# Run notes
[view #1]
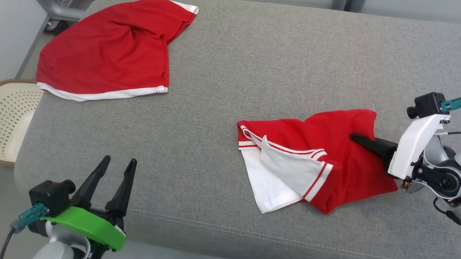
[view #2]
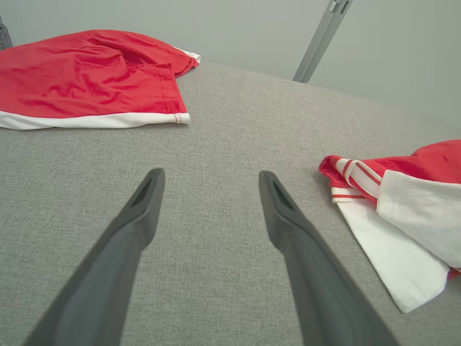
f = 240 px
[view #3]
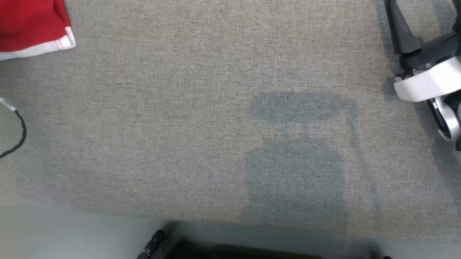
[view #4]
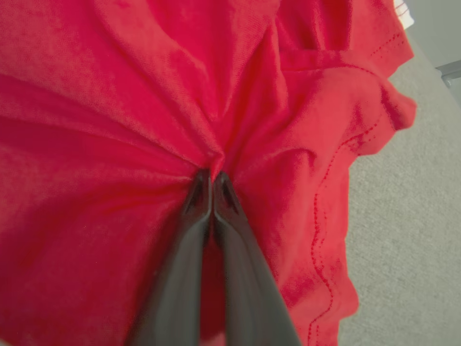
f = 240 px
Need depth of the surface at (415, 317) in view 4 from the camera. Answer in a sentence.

The surface at (415, 317) in view 4 sits 13.6 cm from the camera.

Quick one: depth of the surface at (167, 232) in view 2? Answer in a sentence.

The surface at (167, 232) in view 2 is at a depth of 20.5 cm.

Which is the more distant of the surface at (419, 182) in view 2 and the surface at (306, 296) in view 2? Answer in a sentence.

Of the surface at (419, 182) in view 2 and the surface at (306, 296) in view 2, the one with the larger depth is the surface at (419, 182) in view 2.

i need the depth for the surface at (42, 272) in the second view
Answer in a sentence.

Looking through the camera, the surface at (42, 272) in the second view is about 16.0 cm away.

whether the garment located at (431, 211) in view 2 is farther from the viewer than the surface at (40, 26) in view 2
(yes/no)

no

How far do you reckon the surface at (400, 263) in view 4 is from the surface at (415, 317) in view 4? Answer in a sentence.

A straight line from the surface at (400, 263) in view 4 to the surface at (415, 317) in view 4 would be 3.6 cm long.

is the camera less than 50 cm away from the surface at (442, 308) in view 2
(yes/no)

yes

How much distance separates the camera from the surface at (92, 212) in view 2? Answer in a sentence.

Along the camera's viewing axis, the surface at (92, 212) in view 2 is 19.4 cm out.

